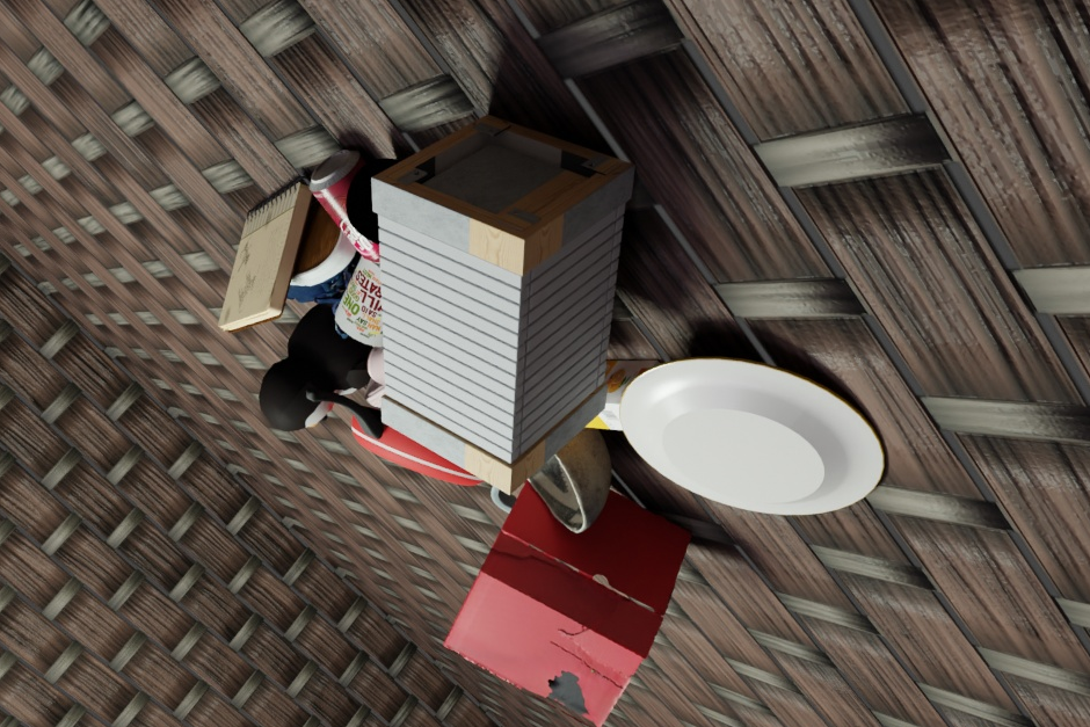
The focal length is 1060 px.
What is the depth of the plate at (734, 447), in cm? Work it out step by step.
Edge pixels: (619, 399), (884, 471)
True size ≈ 24.5 cm
Apparent size = √((884 − 619)² + (471 − 399)²) = 275 px
Distance from the camera = focal length × true size / apparent size = 1060 × 24.5 / 275 = 94.4 cm
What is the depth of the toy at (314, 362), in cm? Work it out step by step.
Edge pixels: (315, 305), (315, 425)
True size ≈ 16.4 cm
Apparent size = 425 − 305 = 120 px
Distance from the camera = focal length × true size / apparent size = 1060 × 16.4 / 120 = 144.9 cm
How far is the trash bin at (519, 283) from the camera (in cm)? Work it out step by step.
Edge pixels: (502, 120), (502, 491)
True size ≈ 30.7 cm
Apparent size = 491 − 120 = 371 px
Distance from the camera = focal length × true size / apparent size = 1060 × 30.7 / 371 = 87.7 cm
